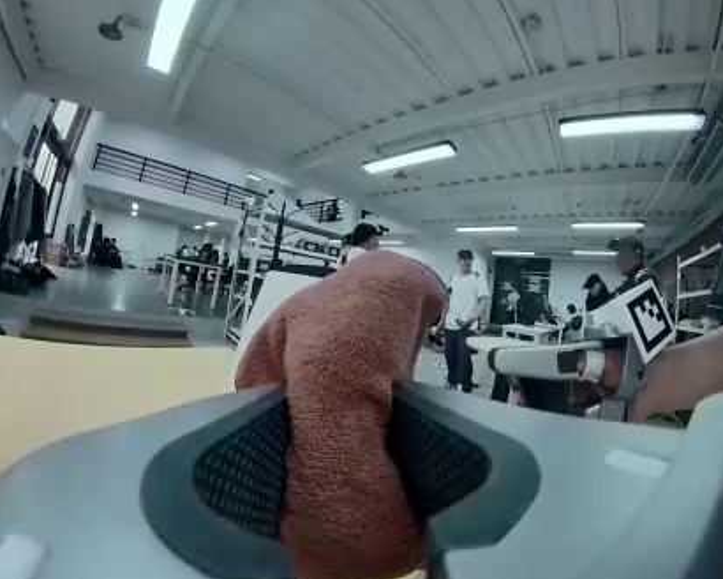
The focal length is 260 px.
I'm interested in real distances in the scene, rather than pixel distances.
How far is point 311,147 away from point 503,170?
2.750 meters

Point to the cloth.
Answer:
(346, 401)

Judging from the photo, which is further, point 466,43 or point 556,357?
point 466,43

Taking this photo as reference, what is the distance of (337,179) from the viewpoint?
14.014ft

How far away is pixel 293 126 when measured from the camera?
282.9 centimetres

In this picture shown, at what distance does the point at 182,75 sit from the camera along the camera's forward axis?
164.6 cm

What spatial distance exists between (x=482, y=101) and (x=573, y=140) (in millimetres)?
1320

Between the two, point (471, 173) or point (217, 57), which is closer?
point (217, 57)

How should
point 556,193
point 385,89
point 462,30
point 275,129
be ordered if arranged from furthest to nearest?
point 556,193 → point 275,129 → point 385,89 → point 462,30

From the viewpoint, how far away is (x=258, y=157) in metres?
3.406

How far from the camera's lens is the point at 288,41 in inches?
58.78

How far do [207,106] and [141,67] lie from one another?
0.885m

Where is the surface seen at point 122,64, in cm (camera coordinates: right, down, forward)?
(-235.7, -217.3, 144.0)

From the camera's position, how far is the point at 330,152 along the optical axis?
10.454ft

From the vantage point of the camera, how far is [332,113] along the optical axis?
2.529 m

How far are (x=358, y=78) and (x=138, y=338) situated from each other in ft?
11.664

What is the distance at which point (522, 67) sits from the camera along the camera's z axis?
1492 mm

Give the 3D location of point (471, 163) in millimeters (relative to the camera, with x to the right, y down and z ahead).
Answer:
(1541, -1682, 3267)
